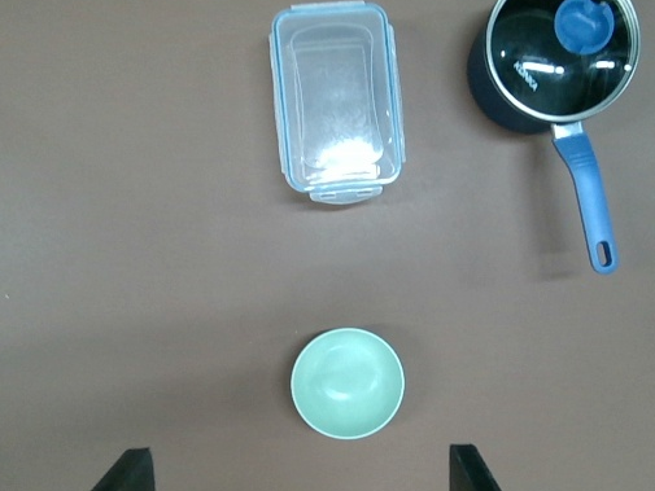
How far away does the green bowl @ (348,385) sit from the point where this was shot (inches)? No need to be exact. Return JSON.
=> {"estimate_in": 25}
Checking: how far is the point at (78,346) from my camera right now (inches)? No need to be exact. Return JSON.
=> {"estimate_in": 25}
What distance separates the point at (414,288) from the camera (inches)? No need to be exact. Return JSON.
=> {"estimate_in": 25}
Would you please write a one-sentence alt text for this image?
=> A small bowl, a clear lidded container and a saucepan with a glass lid sit on a plain brownish-grey surface.
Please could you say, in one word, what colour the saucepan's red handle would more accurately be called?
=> Blue
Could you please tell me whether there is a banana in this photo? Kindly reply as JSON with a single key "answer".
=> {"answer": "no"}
Looking at this photo, what's the depth of the black pot @ (555,49) (inches)? No need to be exact. Return JSON.
=> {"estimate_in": 23}
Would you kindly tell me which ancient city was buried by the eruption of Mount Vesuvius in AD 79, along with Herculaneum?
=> The city of Pompeii was buried by that eruption.
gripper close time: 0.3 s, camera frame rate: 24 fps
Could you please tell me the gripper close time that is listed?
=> 0.3 s
